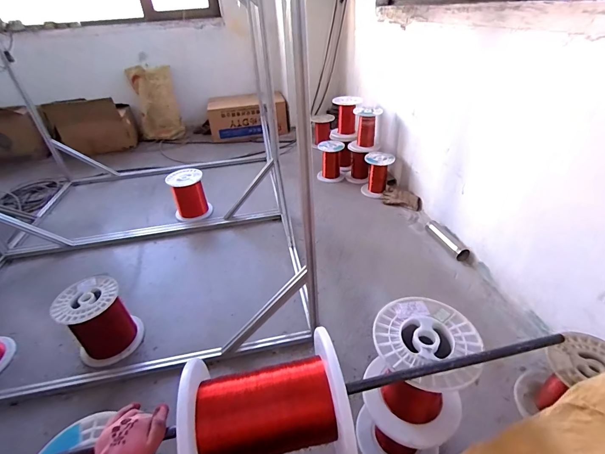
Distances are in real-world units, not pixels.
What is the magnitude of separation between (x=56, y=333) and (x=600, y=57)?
6.125 ft

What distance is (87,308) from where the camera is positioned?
100.6cm

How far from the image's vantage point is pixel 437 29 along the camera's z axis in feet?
4.394

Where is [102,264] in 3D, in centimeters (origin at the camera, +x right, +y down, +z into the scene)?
(-94.1, 17.7, 148.3)

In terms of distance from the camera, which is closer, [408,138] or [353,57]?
[408,138]

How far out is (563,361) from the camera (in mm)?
774

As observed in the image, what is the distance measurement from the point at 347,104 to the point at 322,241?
966 mm

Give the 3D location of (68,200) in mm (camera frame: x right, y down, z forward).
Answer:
(-1464, -168, 1969)

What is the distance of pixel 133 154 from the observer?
253.2 cm

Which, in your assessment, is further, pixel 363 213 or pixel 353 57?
pixel 353 57

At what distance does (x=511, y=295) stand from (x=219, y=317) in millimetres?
1121

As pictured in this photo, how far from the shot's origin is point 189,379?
46.6 cm

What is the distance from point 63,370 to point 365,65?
7.400ft

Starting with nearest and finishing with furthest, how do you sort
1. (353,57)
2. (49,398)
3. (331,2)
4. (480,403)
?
(480,403), (49,398), (331,2), (353,57)

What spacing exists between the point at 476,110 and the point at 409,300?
3.121 ft

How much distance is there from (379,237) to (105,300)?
116.9cm

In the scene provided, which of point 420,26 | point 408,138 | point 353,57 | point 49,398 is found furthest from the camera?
point 353,57

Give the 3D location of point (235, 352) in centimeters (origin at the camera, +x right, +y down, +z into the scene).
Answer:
(-22.5, 42.1, 105.3)

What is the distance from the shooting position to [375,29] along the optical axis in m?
1.873

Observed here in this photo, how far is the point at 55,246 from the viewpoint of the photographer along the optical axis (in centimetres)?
159.5

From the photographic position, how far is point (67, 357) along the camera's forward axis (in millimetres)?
1151

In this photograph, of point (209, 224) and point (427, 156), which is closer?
point (427, 156)

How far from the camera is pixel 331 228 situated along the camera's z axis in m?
1.632
